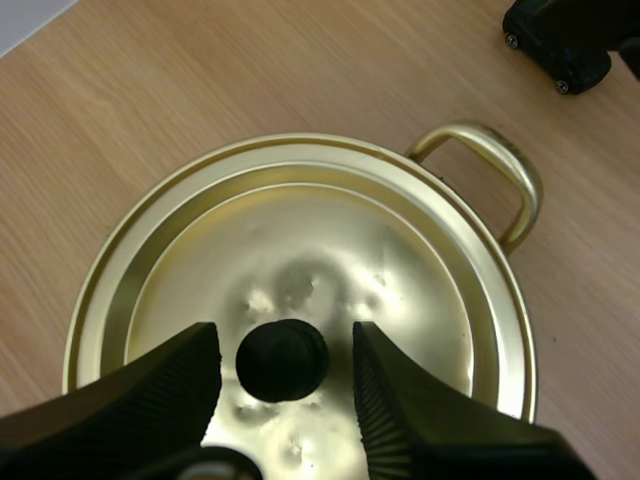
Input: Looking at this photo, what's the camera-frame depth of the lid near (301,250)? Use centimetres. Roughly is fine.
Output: Approximately 16 centimetres.
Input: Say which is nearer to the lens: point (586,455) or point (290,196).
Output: Going with point (290,196).
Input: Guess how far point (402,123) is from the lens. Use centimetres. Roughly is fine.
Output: Its depth is about 24 centimetres.
